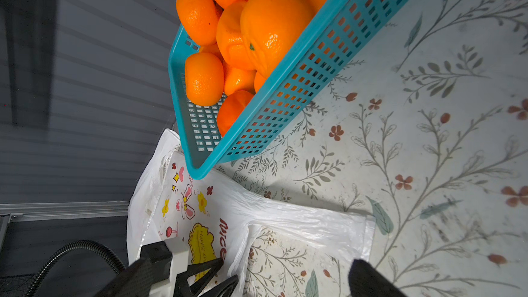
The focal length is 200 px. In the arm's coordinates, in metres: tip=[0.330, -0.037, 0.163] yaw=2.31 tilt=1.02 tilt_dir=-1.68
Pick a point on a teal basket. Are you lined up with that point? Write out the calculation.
Teal basket: at (300, 81)
Spot straight below the gripper: (367, 239)
Error right in the picture ≈ -0.028 m
Error up in the picture ≈ 0.143 m
Picture right, in the arm's axes = (cos(yaw), sin(yaw)) = (cos(2.31), sin(2.31)) = (-0.674, 0.739)
Picture up, in the arm's axes = (-sin(yaw), cos(yaw)) = (-0.739, -0.674)
Move = error right · picture right + error up · picture up = -0.028 · (-0.674, 0.739) + 0.143 · (-0.739, -0.674) = (-0.087, -0.117) m
New position = tip + move = (0.330, -0.037) + (-0.087, -0.117) = (0.243, -0.154) m
Length of the move = √((-0.087)² + (-0.117)²) = 0.146 m
Lined up (within 0.02 m)? 0.146 ≥ 0.02, so no
